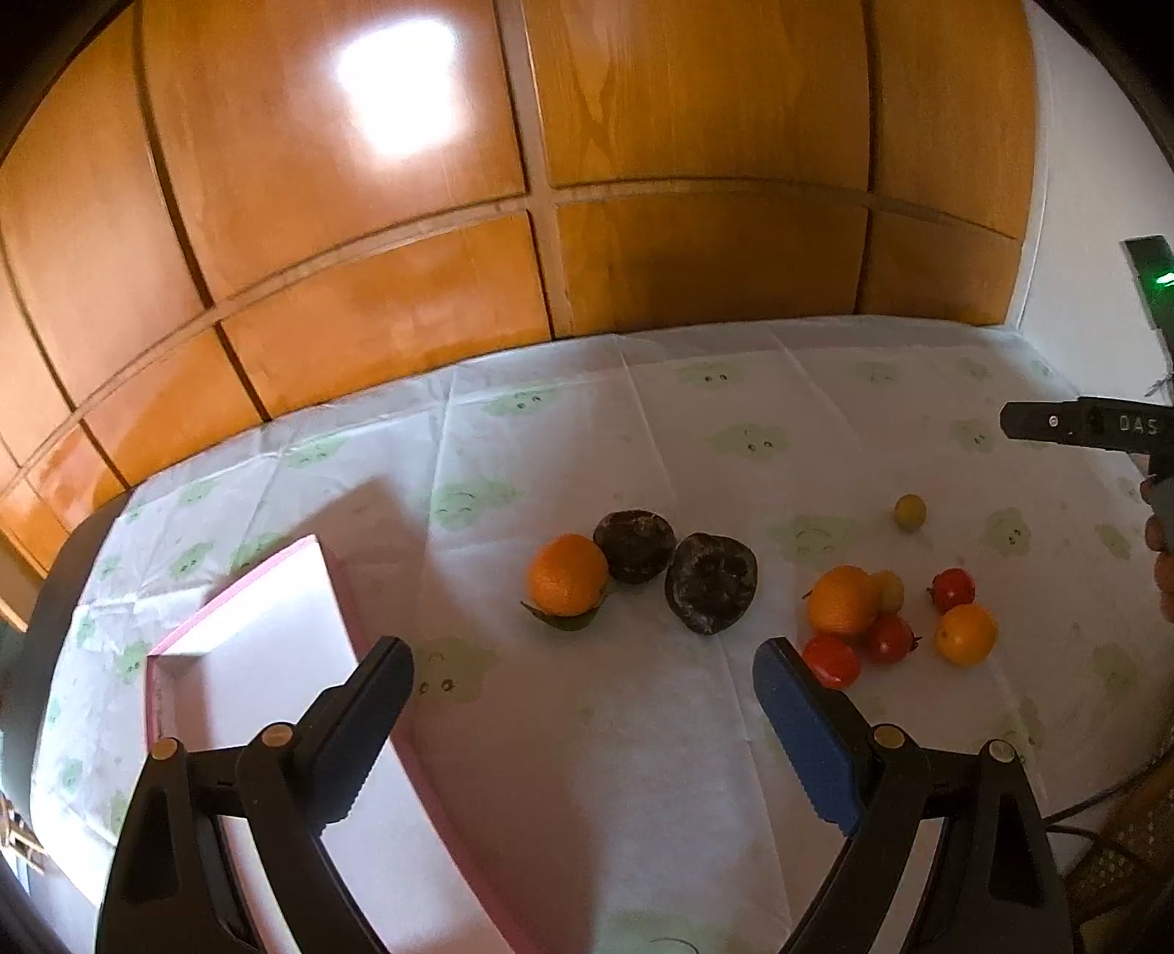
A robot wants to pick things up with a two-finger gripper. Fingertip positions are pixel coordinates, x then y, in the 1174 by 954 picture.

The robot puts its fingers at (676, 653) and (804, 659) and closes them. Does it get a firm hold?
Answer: No

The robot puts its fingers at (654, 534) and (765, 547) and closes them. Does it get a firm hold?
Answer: No

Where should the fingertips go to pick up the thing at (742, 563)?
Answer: [[627, 590], [784, 583]]

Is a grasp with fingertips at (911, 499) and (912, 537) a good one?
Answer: Yes

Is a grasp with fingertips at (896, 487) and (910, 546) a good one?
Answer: Yes

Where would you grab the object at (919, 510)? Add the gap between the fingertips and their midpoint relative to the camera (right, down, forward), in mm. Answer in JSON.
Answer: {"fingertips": [[899, 492], [909, 540]], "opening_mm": 44, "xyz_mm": [217, 3, 249]}

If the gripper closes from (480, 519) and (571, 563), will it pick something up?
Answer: No

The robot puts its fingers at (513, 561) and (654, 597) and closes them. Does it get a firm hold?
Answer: Yes

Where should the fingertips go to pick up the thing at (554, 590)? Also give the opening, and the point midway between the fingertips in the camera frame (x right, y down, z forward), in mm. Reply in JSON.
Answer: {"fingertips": [[508, 608], [630, 582]], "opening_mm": 65, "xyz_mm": [-8, 44, 233]}

